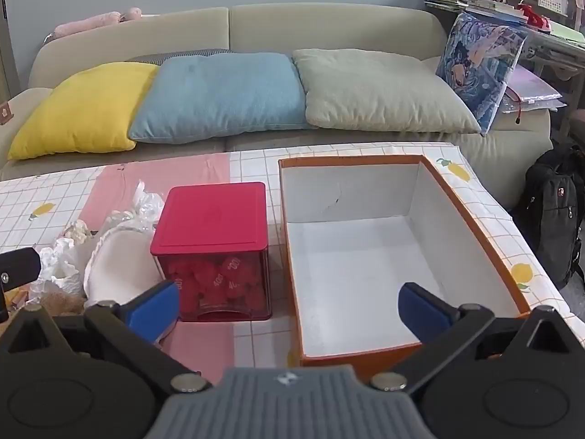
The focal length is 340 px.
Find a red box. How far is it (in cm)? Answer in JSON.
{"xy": [210, 238], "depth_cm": 33.0}
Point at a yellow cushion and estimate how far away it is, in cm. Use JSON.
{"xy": [86, 115], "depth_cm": 71.2}
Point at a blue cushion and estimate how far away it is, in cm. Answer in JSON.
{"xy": [198, 97], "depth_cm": 74.2}
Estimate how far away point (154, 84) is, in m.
0.806
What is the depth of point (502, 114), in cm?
83.5
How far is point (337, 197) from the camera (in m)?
0.497
